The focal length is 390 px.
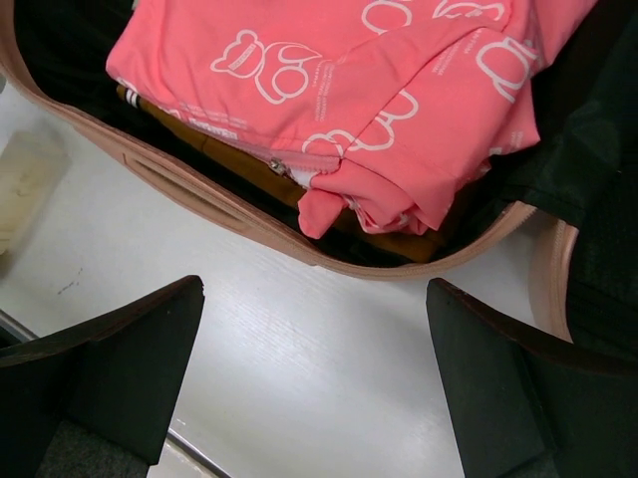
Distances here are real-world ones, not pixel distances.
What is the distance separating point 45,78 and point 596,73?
35.8cm

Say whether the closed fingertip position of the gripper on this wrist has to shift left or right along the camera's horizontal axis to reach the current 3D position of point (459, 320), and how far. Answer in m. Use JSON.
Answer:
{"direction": "right", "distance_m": 0.043}

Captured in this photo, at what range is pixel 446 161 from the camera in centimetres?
17.1

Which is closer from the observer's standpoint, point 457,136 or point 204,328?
point 457,136

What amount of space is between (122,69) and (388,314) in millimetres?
259

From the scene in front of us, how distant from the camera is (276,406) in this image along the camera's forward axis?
0.341m

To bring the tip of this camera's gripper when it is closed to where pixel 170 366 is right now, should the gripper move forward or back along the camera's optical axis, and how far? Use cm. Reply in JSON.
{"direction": "back", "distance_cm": 2.8}

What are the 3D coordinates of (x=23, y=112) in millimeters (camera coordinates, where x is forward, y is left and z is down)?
(410, 323, -132)

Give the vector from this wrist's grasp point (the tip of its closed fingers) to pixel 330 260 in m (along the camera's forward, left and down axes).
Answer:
(0.063, -0.007, -0.006)

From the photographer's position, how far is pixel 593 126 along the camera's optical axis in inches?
7.26

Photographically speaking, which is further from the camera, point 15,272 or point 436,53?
point 15,272

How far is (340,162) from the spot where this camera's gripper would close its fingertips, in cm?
7.0

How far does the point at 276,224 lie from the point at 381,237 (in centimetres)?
6.4

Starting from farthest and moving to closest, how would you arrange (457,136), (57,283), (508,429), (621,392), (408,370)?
(57,283), (408,370), (457,136), (508,429), (621,392)

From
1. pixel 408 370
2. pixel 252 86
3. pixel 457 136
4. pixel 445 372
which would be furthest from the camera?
pixel 408 370

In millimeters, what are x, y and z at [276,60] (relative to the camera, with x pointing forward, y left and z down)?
(215, 28, -97)

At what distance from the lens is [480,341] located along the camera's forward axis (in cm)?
9.6

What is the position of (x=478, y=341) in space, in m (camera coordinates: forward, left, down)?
(0.097, -0.038, 0.026)

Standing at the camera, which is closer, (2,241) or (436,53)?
(436,53)

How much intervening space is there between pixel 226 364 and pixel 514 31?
1.068 ft

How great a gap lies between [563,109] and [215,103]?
187mm

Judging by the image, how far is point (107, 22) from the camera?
292 millimetres

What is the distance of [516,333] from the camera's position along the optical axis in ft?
0.296

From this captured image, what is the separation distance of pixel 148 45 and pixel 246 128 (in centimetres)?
9.5

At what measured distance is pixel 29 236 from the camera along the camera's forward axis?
407 mm

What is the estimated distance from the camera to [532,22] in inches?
7.51

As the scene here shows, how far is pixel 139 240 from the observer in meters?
0.375
